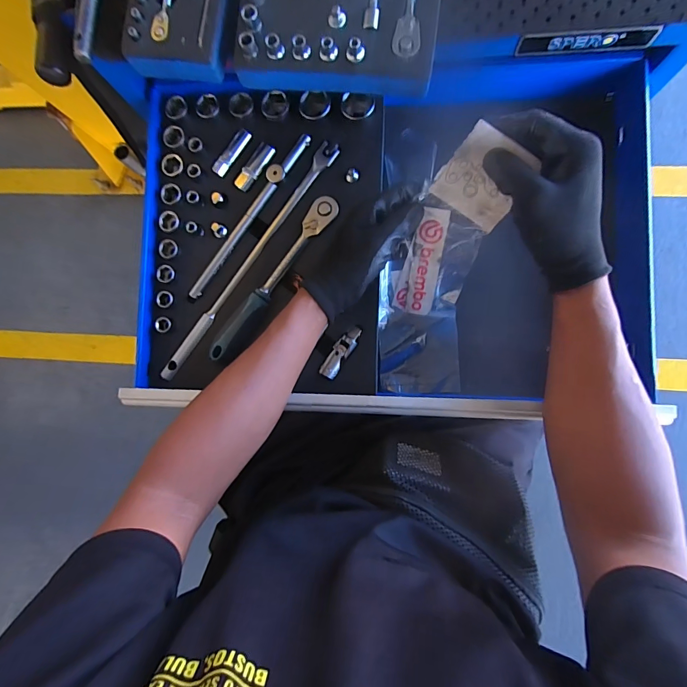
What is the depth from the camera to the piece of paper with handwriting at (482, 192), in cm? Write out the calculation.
Edges: (512, 140), (458, 213)
Physical span across the line of sight ≈ 8.9 cm
Span in the image = √((512 − 458)² + (213 − 140)²) = 91 px
Focal length ≈ 380 px
Distance from the camera = focal length × physical span / span in the image = 380 × 8.9 / 91 = 37.2 cm
